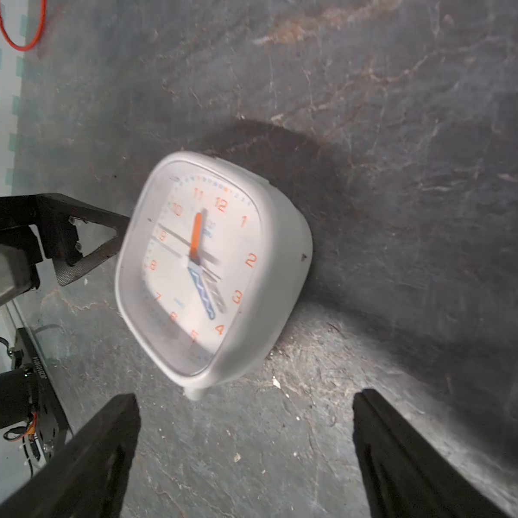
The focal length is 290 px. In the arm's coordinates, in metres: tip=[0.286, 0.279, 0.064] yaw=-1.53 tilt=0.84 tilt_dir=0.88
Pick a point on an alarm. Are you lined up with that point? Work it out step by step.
Alarm: pixel (214, 257)
Where the gripper would land if lowered straight down: (319, 371)
Gap right in the image ~ -0.030 m
Gap up in the image ~ 0.050 m
Image right, in the arm's axes = (cos(yaw), sin(yaw)) = (cos(-1.53), sin(-1.53)) = (0.041, -0.999)
Image up, in the arm's axes = (-sin(yaw), cos(yaw)) = (0.999, 0.041)
Move = gap right * image right + gap up * image up = -0.030 * (0.041, -0.999) + 0.050 * (0.999, 0.041) = (0.049, 0.032) m
Goal = tip + move = (0.286, 0.279) + (0.049, 0.032) = (0.335, 0.311) m
Distance to move = sqrt(0.049**2 + 0.032**2) = 0.059 m
Lined up (within 0.02 m)? 0.059 >= 0.02, so no
